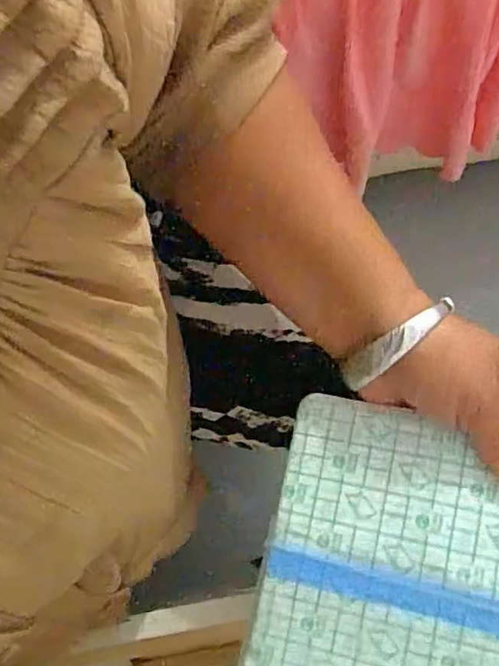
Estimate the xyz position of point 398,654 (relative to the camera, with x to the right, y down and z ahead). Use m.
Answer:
(0.069, 0.151, 0.268)

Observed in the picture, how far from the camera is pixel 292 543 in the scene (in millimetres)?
291

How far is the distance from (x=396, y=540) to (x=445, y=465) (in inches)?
1.69

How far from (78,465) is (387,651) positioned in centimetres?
18.1

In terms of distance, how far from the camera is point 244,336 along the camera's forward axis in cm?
36.8

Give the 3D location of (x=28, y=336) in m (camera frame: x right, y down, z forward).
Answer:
(-0.059, 0.002, 0.160)

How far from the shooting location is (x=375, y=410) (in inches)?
11.94

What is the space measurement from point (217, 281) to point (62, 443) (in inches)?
8.26

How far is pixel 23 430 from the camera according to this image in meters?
0.168

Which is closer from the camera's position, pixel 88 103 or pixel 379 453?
pixel 88 103

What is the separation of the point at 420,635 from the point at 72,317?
0.217 m

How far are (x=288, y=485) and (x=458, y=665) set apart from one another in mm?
112

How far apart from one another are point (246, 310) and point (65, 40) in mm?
238

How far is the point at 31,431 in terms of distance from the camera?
0.170 m

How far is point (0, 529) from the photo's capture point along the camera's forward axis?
0.565 feet

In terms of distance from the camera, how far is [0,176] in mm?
138

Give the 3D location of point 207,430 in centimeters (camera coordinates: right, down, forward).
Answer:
(-3.0, 7.1, 41.5)

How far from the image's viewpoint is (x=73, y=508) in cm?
18.9

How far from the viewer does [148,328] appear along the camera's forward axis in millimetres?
199
